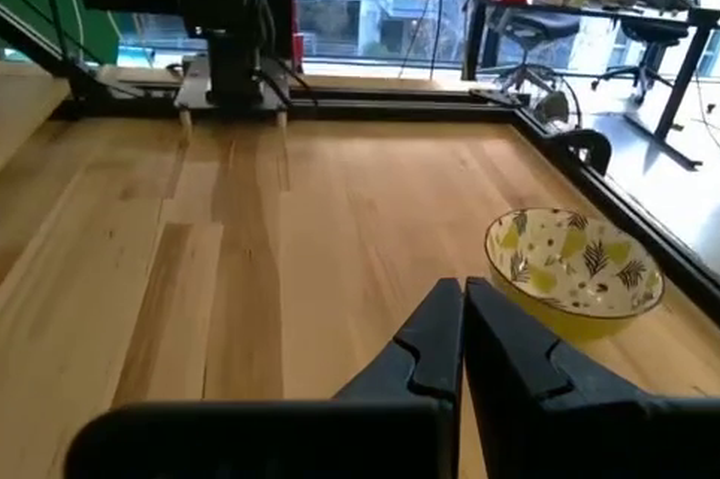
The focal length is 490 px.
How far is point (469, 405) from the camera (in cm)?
28.1
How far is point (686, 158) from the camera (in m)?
2.943
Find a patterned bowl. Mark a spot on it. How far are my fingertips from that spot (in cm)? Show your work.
Where the fingertips would meet: at (465, 300), depth ≈ 10.9 cm
Patterned bowl: at (575, 270), depth ≈ 37.7 cm
Forward = object depth - fingertip depth = 37.7 - 10.9 = 26.8 cm
Right of the fingertips ≈ 11.2 cm
Down from the fingertips ≈ 2.3 cm
Distance = √(forward² + right² + down²) = √(26.8² + 11.2² + 2.3²) = 29.1 cm
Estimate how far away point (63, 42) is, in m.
0.509
